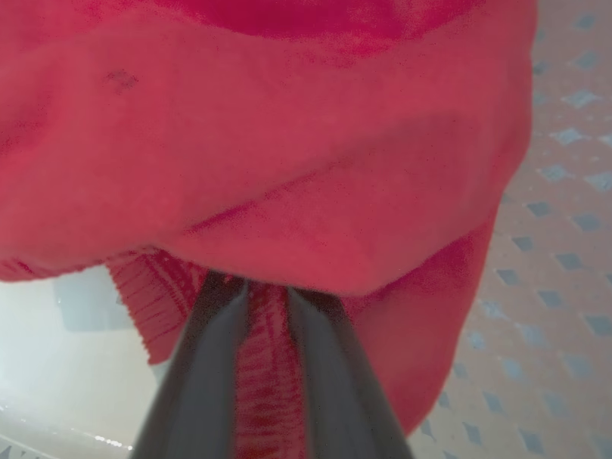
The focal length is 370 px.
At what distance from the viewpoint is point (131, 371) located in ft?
0.539

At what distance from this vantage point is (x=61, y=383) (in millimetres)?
161

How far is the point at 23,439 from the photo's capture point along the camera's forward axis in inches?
5.84

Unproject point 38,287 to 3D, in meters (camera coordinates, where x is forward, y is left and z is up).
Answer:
(0.149, 0.114, -0.025)

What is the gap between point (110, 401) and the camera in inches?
6.46

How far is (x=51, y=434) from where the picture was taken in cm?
15.4

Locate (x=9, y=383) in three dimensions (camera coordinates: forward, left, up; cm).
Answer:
(15.5, 13.3, -7.0)

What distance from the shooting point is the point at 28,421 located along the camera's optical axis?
153mm

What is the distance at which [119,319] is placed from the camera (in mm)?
158

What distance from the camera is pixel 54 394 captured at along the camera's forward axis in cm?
16.0

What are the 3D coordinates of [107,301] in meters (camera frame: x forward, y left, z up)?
(0.155, 0.086, -0.031)

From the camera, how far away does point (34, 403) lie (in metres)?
0.157
